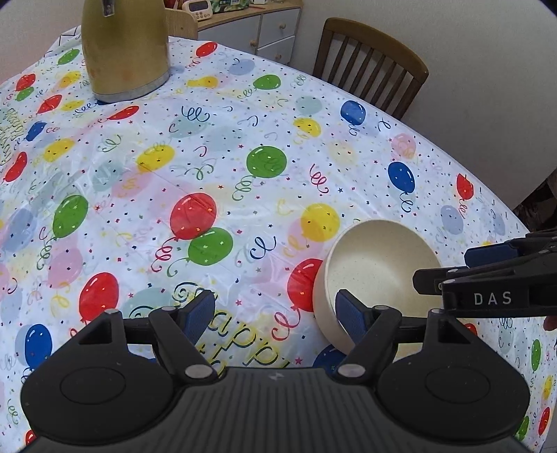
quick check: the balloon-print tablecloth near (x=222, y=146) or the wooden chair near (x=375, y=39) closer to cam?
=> The balloon-print tablecloth is nearer the lens.
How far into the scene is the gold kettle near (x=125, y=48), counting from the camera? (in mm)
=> It's 246 mm away.
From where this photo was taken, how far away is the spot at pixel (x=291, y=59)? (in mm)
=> Maybe 972 mm.
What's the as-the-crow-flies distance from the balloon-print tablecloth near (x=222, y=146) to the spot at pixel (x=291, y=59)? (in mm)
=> I get 969 mm.
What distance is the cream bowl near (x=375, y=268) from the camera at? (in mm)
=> It's about 237 mm away.
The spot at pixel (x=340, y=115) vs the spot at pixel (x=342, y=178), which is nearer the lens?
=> The spot at pixel (x=342, y=178), I think.
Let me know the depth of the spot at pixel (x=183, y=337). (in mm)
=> Around 76 mm.
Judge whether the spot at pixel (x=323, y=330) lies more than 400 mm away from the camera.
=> nope
